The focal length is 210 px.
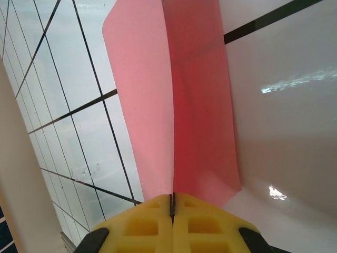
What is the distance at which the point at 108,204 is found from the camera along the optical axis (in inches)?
9.86

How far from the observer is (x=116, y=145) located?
0.625 ft

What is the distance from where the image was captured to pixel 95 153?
23.4 cm

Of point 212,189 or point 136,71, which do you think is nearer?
point 212,189

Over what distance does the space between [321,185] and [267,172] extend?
0.064 ft

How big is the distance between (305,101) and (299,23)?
0.03m

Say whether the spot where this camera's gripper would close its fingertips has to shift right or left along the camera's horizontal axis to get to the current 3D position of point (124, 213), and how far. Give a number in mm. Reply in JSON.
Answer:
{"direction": "left", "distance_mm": 18}

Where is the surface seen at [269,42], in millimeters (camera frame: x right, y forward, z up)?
(37, 75, 32)

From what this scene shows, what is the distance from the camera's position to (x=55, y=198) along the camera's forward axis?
53.6 centimetres

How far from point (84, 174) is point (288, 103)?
0.905 feet

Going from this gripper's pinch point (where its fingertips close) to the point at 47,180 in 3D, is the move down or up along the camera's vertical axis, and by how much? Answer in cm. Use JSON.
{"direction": "down", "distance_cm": 10.3}

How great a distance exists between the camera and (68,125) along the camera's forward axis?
27.8 centimetres

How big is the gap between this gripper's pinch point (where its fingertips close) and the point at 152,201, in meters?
0.01

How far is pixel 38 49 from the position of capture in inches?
11.24

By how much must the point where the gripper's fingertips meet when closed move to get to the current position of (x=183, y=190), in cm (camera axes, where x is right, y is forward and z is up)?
(0.6, 2.3, 0.0)

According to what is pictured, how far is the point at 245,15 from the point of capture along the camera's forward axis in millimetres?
79

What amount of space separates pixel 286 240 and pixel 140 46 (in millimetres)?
125

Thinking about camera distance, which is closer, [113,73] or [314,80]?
[314,80]

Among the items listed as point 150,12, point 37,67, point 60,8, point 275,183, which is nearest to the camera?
point 275,183

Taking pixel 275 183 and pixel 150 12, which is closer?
pixel 275 183

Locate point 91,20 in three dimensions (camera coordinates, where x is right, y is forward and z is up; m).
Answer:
(-0.060, 0.161, 0.085)

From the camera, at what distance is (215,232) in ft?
0.23

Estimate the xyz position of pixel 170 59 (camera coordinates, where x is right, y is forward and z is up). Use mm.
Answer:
(1, 103, 34)

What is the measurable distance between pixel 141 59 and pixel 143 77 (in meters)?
0.01

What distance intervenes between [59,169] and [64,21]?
0.29m

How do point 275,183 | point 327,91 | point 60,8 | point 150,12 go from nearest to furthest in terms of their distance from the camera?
point 327,91, point 275,183, point 150,12, point 60,8

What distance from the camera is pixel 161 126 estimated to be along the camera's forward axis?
13.0 centimetres
